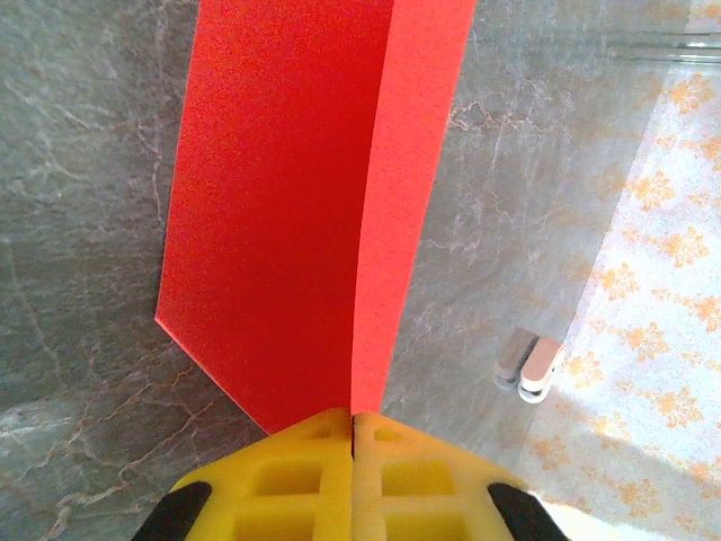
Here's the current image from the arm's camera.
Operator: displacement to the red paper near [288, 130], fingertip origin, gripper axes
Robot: Left: 15 millimetres, up: 59 millimetres, forward: 24 millimetres.
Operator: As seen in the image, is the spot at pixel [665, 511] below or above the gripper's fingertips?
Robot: Below.
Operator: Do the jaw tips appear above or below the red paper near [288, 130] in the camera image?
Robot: Below.
